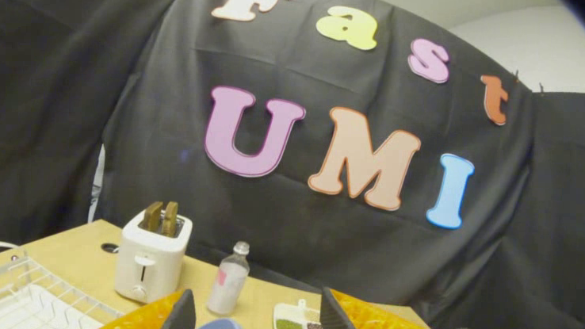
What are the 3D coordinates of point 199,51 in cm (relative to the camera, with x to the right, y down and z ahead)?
(-33.0, -49.5, 84.4)

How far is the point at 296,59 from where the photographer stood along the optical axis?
0.87 meters

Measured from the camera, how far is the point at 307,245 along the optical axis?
0.81m

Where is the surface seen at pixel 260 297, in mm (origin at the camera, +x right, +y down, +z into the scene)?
(-75, 385, 573)

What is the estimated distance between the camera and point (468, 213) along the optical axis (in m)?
0.83

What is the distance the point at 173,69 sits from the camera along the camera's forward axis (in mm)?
820

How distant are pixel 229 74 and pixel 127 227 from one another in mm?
676

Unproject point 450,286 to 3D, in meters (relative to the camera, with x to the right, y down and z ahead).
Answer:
(0.660, 0.528, 0.789)

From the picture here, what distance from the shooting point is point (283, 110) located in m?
0.84

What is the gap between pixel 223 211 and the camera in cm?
81.2

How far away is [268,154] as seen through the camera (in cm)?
82.9

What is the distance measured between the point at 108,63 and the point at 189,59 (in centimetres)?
30.3

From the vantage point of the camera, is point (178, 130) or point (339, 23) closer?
point (178, 130)

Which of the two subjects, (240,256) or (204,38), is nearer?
(240,256)

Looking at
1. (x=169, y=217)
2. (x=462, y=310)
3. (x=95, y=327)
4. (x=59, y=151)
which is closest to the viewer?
(x=95, y=327)

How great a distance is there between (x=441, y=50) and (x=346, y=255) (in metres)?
1.08

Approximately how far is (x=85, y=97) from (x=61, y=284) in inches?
25.66

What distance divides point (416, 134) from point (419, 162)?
0.12 meters

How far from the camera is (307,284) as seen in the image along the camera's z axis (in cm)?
80.7

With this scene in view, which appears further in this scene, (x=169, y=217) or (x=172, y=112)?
(x=172, y=112)

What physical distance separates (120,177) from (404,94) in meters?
1.09

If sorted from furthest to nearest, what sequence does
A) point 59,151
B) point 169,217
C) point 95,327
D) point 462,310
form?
point 462,310 > point 59,151 > point 169,217 > point 95,327

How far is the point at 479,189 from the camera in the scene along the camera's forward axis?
2.790ft
